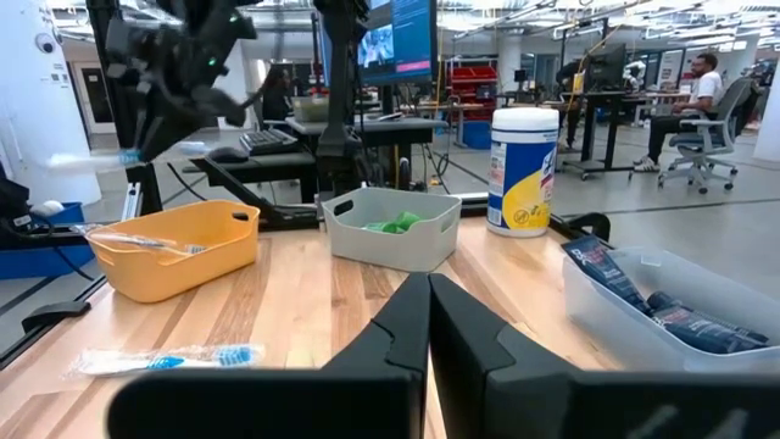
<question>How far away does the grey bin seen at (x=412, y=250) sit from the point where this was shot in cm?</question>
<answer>55.4 cm</answer>
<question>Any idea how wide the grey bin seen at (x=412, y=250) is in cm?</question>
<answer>20.1 cm</answer>
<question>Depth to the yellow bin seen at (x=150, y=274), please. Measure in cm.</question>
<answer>47.9 cm</answer>
